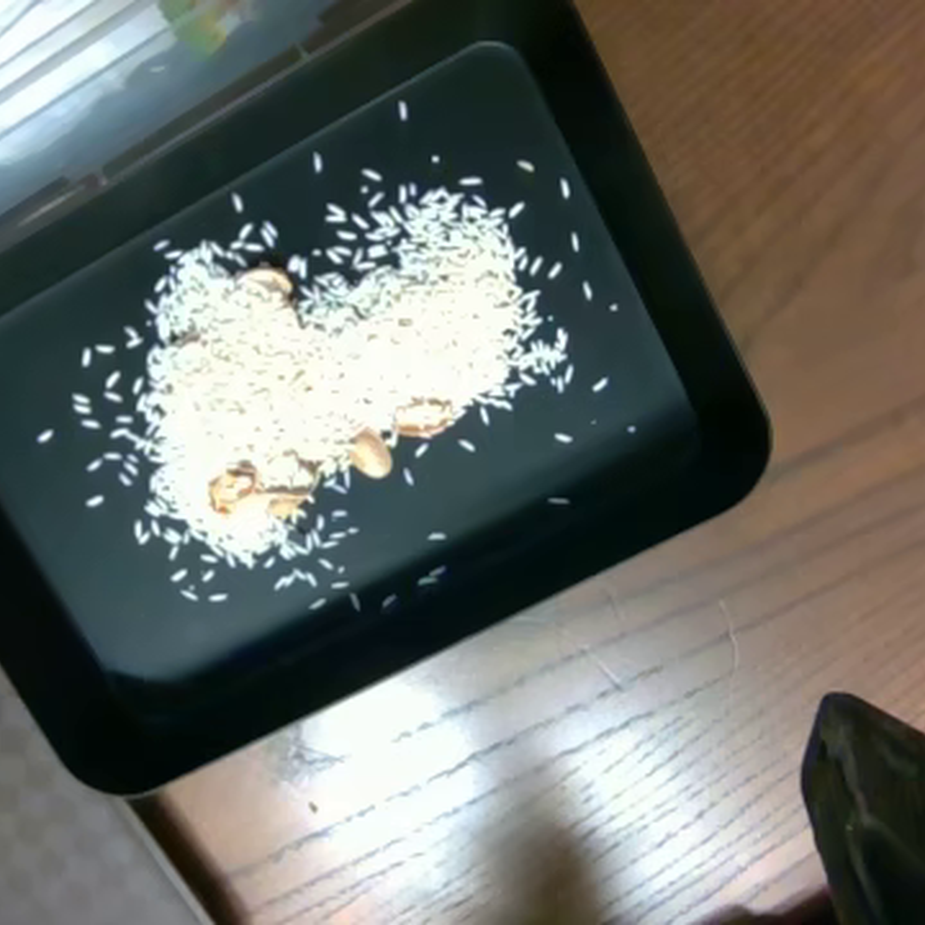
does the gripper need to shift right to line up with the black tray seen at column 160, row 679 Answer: No.
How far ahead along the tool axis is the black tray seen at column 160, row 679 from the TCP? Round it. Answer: About 8 inches.
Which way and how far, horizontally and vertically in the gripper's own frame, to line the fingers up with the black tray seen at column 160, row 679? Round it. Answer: Left 4 inches, down 6 inches.
